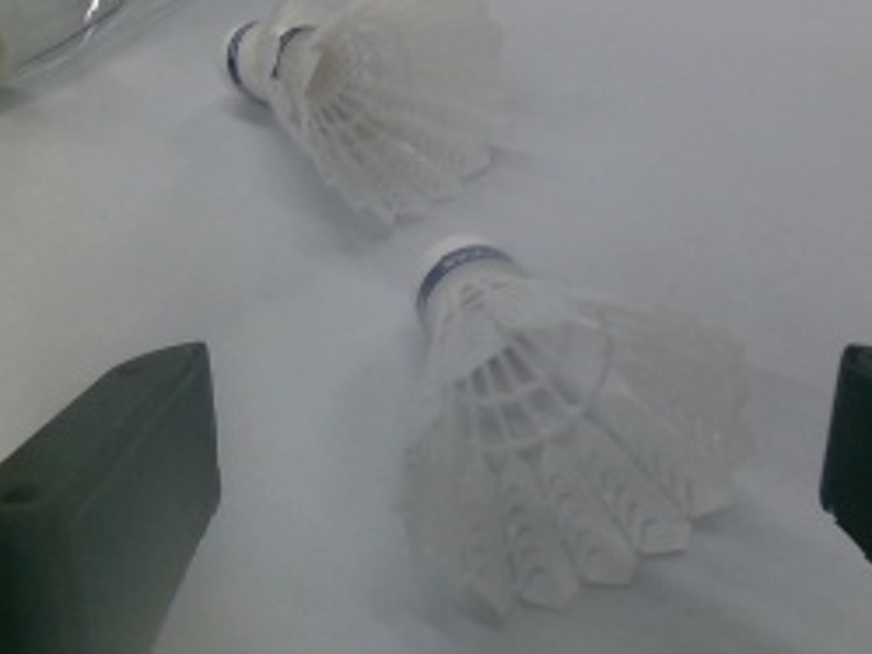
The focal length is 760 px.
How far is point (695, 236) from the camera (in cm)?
19.5
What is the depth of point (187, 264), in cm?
21.9
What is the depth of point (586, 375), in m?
0.172
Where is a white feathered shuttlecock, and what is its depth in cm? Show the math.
Location: (583, 438)
Edge pixels: (420, 404), (713, 510)
Size in the image = √((713 - 420)² + (510 - 404)²) = 312 px
Actual size ≈ 6.6 cm
Depth = focal length · actual size / size in the image = 760 · 6.6 / 312 = 16.1 cm
